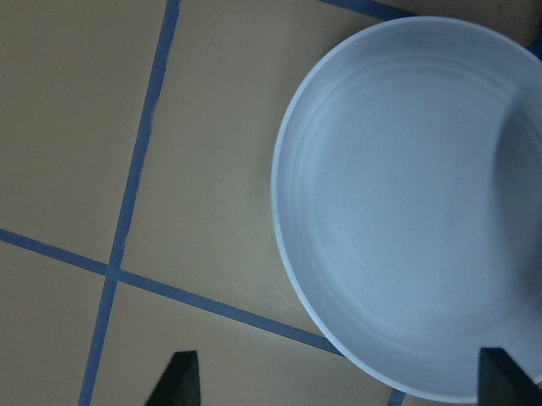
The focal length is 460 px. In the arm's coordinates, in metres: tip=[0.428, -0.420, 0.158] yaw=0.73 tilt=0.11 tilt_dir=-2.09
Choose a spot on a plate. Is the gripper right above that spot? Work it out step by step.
Plate: at (442, 184)
Where the gripper would land: (343, 253)
Error right in the image ≈ 0.063 m
Error up in the image ≈ 0.043 m
Image right, in the arm's axes = (cos(yaw), sin(yaw)) = (cos(0.73), sin(0.73)) = (0.745, 0.667)
Image up, in the arm's axes = (-sin(yaw), cos(yaw)) = (-0.667, 0.745)
Move = error right × image right + error up × image up = 0.063 × (0.745, 0.667) + 0.043 × (-0.667, 0.745) = (0.018, 0.074) m
Goal = tip + move = (0.428, -0.420) + (0.018, 0.074) = (0.446, -0.346) m
Distance to move = √(0.018² + 0.074²) = 0.076 m
Lined up (within 0.02 m)? 0.076 ≥ 0.02, so no
